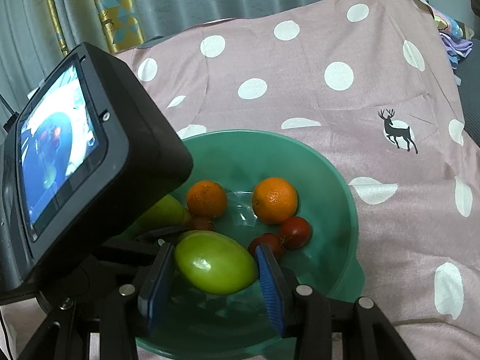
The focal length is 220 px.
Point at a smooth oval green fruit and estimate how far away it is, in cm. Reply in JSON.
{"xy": [213, 262], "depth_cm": 9.9}
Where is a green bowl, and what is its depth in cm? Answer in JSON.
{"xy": [201, 327], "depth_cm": 14.6}
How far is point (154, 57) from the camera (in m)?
0.509
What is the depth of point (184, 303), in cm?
17.1
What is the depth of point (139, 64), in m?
0.520
